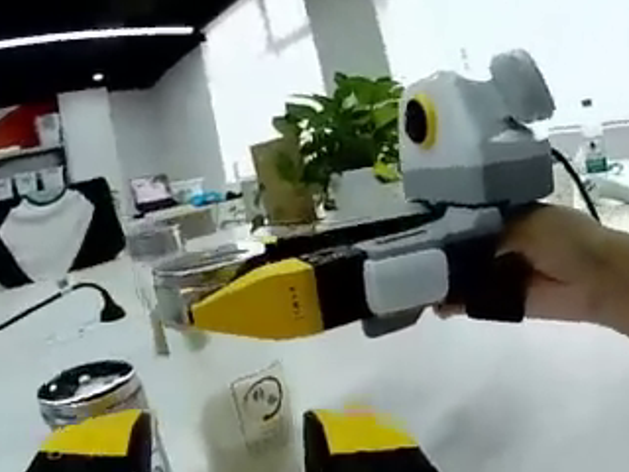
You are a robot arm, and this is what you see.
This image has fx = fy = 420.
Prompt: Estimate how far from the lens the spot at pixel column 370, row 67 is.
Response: Somewhere near 273cm.

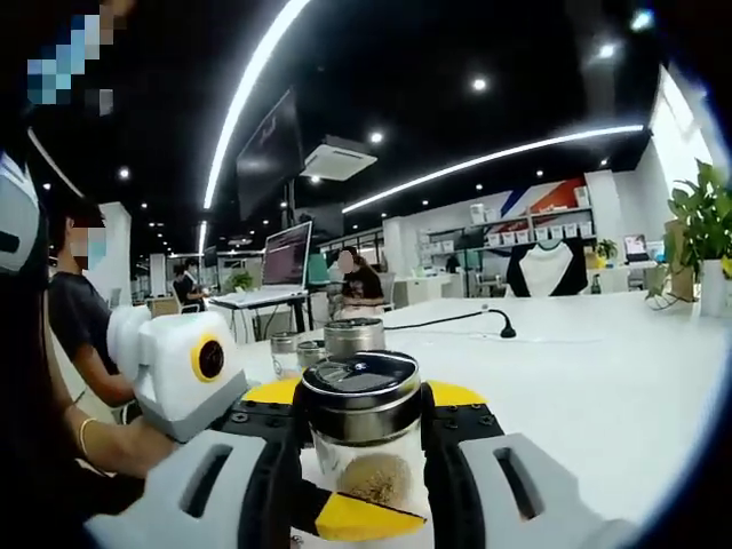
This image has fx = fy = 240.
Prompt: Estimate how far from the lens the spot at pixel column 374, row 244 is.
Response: Somewhere near 587cm.

